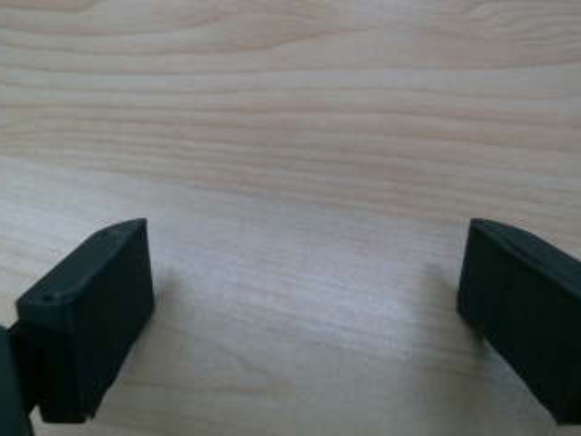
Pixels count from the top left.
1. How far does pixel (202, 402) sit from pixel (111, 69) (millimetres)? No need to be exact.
I'd say 119mm.
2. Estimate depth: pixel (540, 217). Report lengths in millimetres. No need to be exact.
That's 120mm.
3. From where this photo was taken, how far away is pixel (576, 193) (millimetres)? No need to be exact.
124mm from the camera.
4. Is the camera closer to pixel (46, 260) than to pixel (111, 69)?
yes
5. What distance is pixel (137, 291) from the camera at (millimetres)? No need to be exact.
81mm.
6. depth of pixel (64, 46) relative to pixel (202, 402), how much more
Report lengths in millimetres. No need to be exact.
Pixel (64, 46) sits 55mm further back.
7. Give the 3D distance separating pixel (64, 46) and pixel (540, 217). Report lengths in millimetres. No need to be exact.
The distance is about 176mm.
